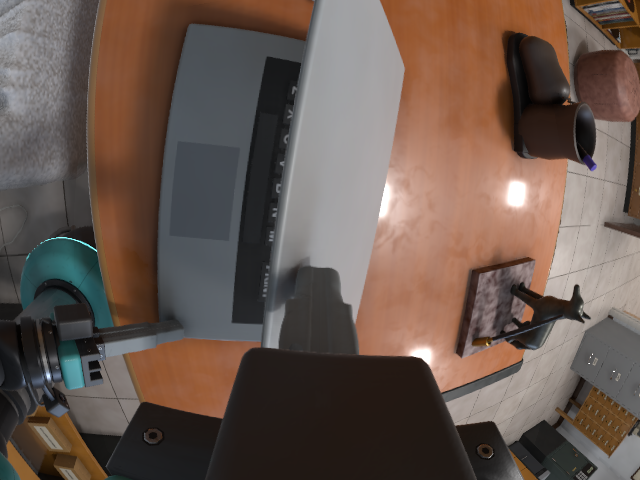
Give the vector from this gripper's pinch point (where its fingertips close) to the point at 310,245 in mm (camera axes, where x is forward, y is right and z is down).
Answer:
(5, -4, -19)

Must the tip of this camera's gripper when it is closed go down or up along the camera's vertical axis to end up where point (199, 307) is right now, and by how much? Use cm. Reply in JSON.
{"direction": "down", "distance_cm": 5.6}

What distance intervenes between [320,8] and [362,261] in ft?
0.84

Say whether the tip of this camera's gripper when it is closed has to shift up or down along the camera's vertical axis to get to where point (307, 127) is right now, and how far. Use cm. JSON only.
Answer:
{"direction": "up", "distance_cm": 7.2}

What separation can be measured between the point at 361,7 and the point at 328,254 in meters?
0.16

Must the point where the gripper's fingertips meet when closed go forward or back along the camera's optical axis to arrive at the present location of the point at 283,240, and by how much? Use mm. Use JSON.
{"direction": "back", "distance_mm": 28}

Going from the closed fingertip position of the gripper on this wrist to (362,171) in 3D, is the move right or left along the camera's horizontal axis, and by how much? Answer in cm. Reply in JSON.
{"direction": "right", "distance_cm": 3.5}

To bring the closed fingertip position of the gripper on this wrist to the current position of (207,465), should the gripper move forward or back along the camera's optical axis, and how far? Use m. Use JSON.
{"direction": "back", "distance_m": 0.124}

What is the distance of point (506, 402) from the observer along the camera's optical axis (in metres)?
2.04

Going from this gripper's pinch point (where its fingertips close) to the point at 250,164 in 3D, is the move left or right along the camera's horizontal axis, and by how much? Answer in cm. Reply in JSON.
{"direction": "left", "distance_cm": 7.1}

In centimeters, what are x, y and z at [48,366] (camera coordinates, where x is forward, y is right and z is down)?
(18.6, -23.8, 11.1)

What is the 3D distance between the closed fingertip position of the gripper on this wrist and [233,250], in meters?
0.19

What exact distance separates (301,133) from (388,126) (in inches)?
7.80

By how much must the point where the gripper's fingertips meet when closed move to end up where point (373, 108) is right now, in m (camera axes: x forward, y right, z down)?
(0.061, 0.043, -0.125)

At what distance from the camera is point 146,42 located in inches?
9.99

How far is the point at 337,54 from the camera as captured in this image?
141 mm

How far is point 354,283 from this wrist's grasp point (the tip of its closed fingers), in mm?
159

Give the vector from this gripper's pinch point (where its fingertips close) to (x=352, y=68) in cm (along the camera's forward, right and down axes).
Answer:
(-0.2, 2.0, -12.3)

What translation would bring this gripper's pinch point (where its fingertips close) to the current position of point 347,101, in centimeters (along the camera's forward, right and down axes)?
(0.4, 1.7, -10.3)

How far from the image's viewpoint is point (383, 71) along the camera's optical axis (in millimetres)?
232
